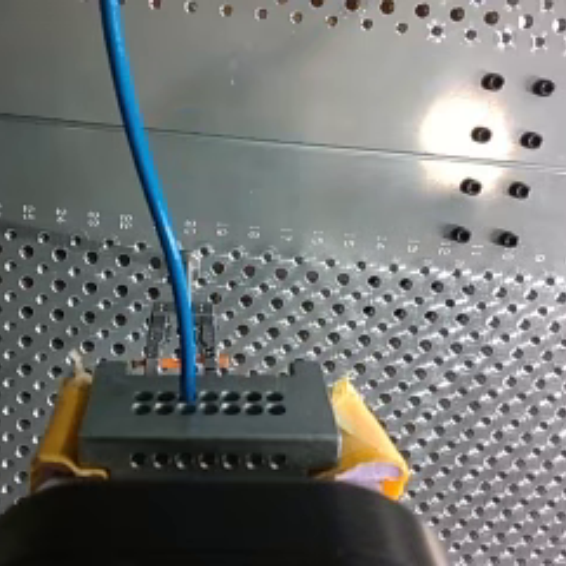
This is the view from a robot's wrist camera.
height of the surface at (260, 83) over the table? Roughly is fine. 0 millimetres
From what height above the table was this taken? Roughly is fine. 432 millimetres
